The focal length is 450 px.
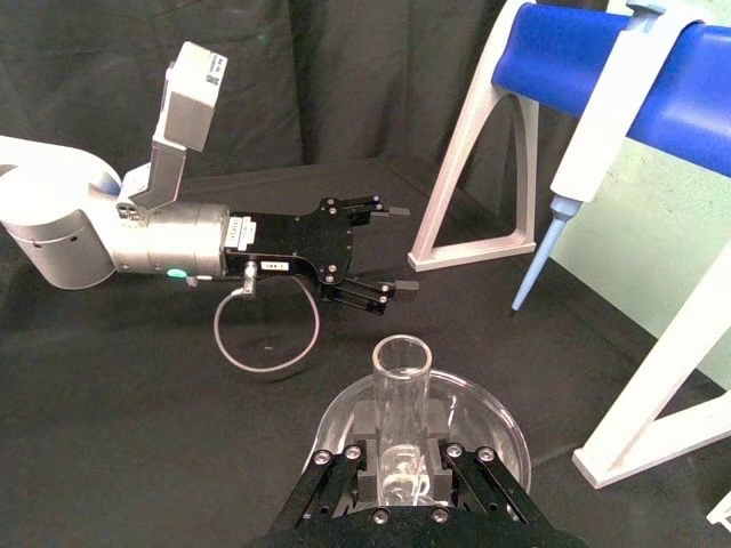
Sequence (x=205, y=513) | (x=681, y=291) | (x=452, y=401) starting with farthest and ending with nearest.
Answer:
(x=681, y=291) > (x=205, y=513) > (x=452, y=401)

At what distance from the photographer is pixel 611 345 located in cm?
43.4

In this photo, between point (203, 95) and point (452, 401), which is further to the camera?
point (203, 95)

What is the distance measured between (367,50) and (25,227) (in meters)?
0.564

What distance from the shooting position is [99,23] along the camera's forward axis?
1.886ft

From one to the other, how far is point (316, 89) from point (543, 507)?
64.6cm

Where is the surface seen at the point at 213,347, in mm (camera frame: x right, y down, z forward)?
(-138, 66, 409)

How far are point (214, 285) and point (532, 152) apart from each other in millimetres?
373

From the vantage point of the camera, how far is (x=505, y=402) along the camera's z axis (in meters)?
0.375

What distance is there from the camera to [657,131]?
0.276 meters

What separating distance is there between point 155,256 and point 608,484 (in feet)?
1.181

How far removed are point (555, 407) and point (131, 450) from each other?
0.331 meters

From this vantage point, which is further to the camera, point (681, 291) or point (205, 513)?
point (681, 291)

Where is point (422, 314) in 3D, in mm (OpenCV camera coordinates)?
(59, 40, 460)

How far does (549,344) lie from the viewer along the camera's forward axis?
432mm

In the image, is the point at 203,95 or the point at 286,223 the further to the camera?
the point at 286,223

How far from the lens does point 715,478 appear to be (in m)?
0.319

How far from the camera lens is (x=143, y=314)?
44.3cm

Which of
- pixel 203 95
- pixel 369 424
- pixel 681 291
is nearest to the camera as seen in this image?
pixel 369 424

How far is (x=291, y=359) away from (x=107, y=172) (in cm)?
21.4

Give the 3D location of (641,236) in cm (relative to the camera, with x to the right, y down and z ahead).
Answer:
(46.5, -6.4, 75.0)

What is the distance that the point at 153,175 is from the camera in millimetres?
277

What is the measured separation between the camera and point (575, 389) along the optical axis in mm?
386
